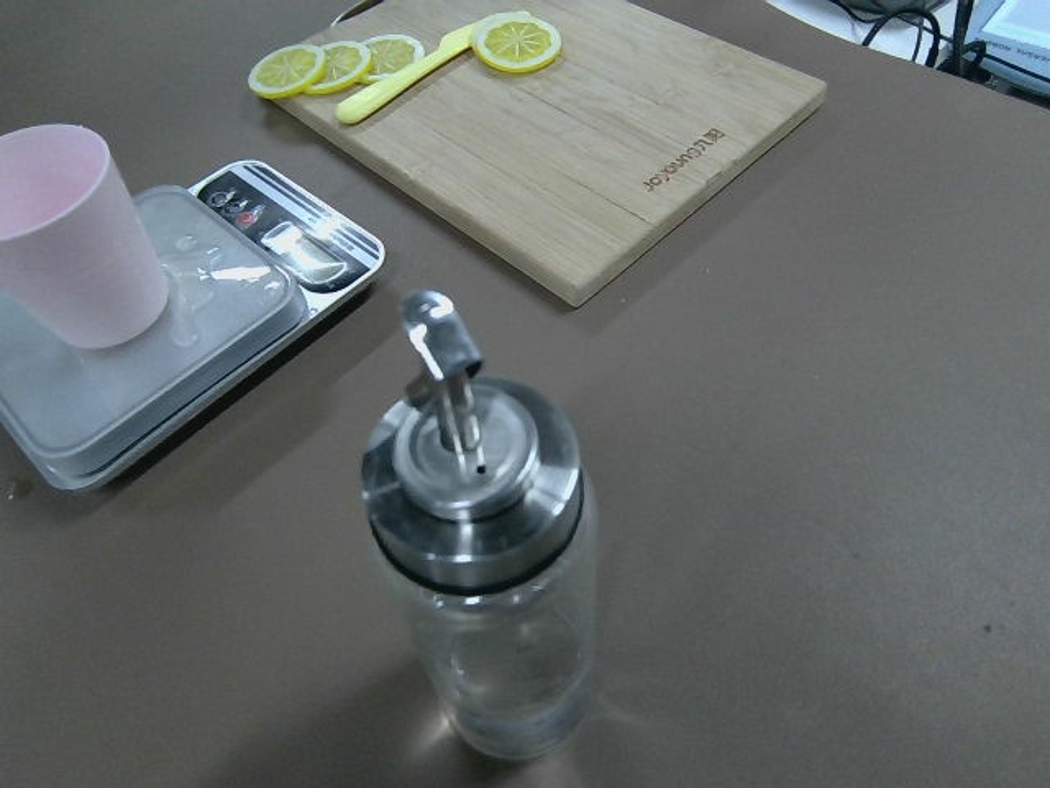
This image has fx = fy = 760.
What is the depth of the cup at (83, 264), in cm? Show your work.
Actual span ≈ 10.0 cm
Edges: (83, 128), (83, 347)
Apparent span = 347 − 128 = 219 px
Depth = focal length × actual span / apparent span = 760 × 10.0 / 219 = 34.7 cm
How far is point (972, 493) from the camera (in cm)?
33.2
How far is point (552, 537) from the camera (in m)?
0.168
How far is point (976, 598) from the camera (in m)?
0.306
